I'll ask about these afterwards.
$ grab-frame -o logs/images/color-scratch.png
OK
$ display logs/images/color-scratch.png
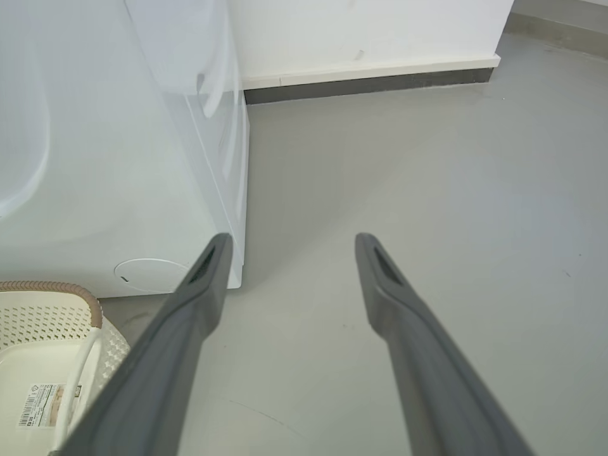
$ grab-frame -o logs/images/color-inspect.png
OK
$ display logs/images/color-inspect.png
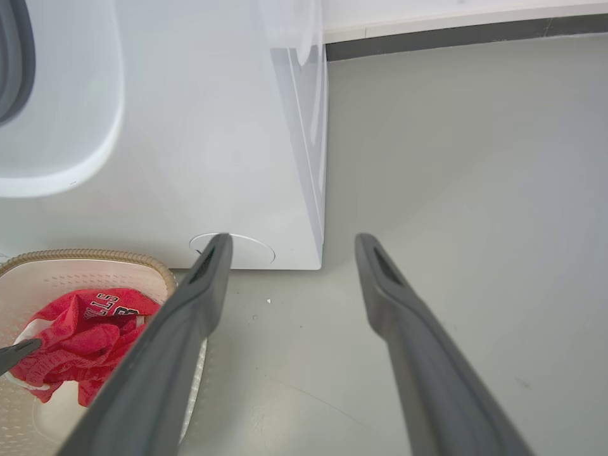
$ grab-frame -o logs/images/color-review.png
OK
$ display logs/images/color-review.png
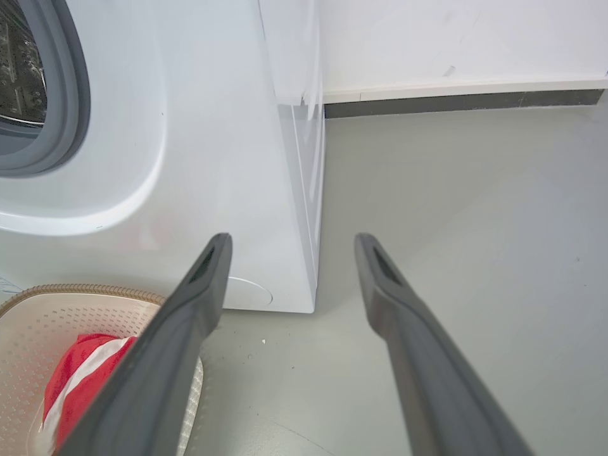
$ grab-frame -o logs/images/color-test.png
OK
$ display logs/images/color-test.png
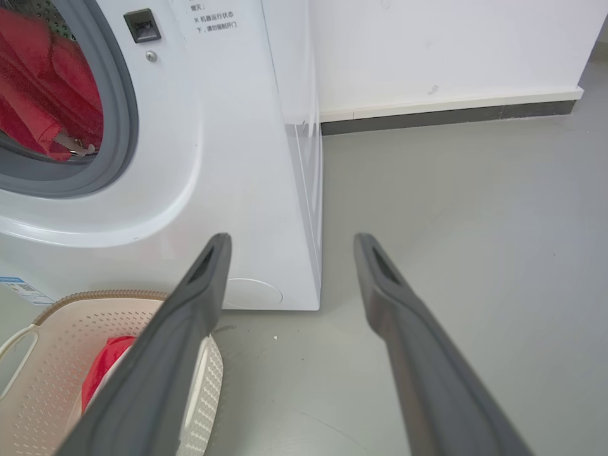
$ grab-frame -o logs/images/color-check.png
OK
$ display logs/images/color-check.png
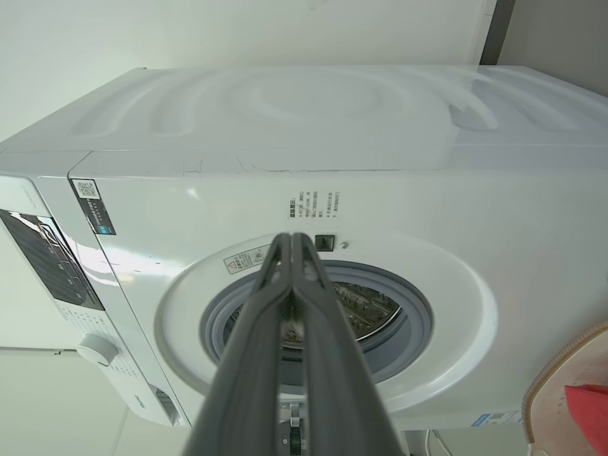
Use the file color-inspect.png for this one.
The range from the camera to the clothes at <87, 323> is 367mm.
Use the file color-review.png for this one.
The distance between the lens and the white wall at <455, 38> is 698mm.
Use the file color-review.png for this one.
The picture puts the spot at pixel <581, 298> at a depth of 489mm.
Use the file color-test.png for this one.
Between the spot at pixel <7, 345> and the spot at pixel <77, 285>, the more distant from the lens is the spot at pixel <77, 285>.
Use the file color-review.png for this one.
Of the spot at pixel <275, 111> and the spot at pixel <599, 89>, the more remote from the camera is the spot at pixel <599, 89>.
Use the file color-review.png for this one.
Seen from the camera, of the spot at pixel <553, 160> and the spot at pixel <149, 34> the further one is the spot at pixel <553, 160>.
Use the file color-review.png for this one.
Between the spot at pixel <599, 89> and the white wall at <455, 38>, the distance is 405mm.
